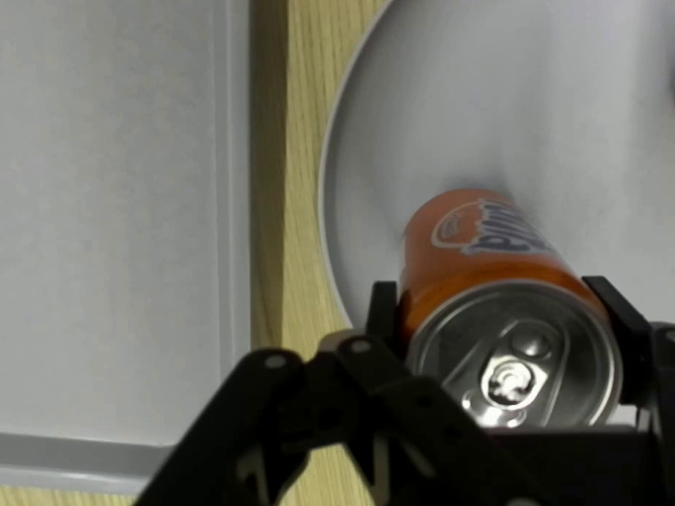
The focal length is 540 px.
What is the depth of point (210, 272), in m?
0.257
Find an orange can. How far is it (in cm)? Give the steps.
Location: (505, 328)
Edge pixels: (400, 312), (600, 303)
Span in the image = sqrt((600 - 400)**2 + (312 - 303)**2) = 200 px
Real span ~ 5.1 cm
Depth = focal length * real span / span in the image = 540 * 5.1 / 200 = 13.8 cm
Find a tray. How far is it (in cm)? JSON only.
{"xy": [84, 89], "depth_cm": 23.5}
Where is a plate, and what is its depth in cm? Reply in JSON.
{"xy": [508, 97], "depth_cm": 22.8}
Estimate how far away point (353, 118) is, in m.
0.226
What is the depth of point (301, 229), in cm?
25.2
